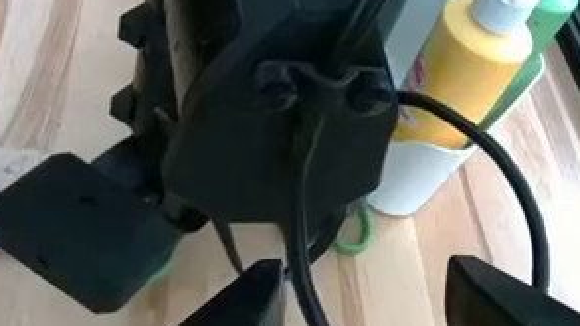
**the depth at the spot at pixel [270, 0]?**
15.2 centimetres

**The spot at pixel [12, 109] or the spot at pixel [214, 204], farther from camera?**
The spot at pixel [12, 109]

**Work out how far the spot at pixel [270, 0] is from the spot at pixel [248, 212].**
6.3 centimetres

